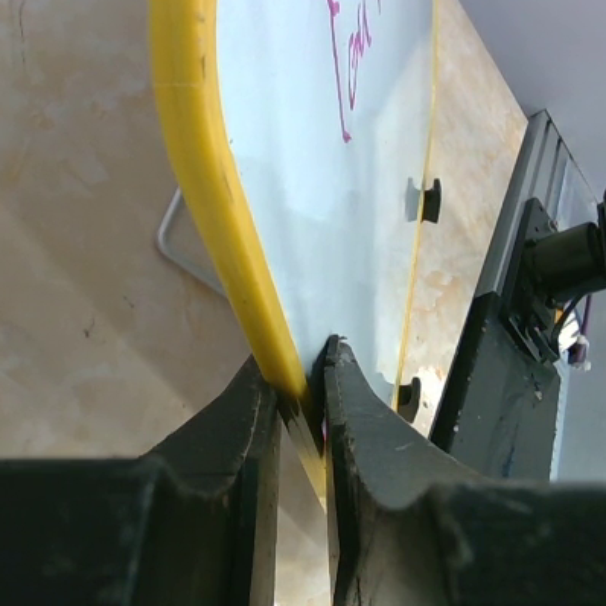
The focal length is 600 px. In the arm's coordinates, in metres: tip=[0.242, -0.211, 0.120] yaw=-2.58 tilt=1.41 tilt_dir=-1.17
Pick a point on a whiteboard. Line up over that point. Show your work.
Whiteboard: pixel (325, 31)
Where the gripper would land: (105, 432)
Offset right in the picture ≈ -0.037 m, ignoring height (the point only appears right of the landing spot because of the viewpoint)
Offset up in the picture ≈ 0.046 m
Picture right, in the arm's axes = (cos(yaw), sin(yaw)) = (cos(-2.58), sin(-2.58)) = (-0.846, -0.533)
Picture up, in the arm's axes = (-sin(yaw), cos(yaw)) = (0.533, -0.846)
Move = offset right · picture right + offset up · picture up = -0.037 · (-0.846, -0.533) + 0.046 · (0.533, -0.846) = (0.056, -0.019) m
Target = tip + move = (0.242, -0.211) + (0.056, -0.019) = (0.298, -0.230) m
Distance to move = √(0.056² + (-0.019)²) = 0.059 m
Lined up before moving (within 0.02 m)? 0.059 ≥ 0.02, so no
